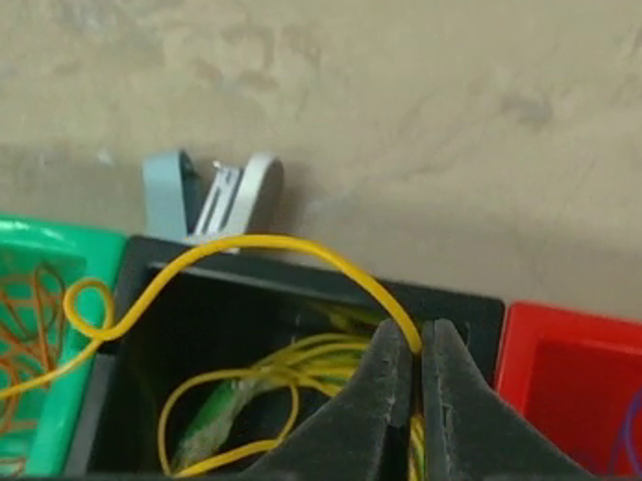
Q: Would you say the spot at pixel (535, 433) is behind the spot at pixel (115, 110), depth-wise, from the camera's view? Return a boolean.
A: False
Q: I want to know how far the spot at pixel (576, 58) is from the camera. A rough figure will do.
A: 333 mm.
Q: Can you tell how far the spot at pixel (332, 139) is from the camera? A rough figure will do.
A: 345 mm.
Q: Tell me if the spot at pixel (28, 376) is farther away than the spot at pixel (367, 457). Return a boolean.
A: True
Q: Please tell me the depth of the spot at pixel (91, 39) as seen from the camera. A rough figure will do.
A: 384 mm.
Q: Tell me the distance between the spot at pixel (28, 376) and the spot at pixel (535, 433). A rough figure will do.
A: 262 mm.
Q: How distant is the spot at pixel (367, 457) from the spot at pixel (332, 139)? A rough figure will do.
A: 270 mm.
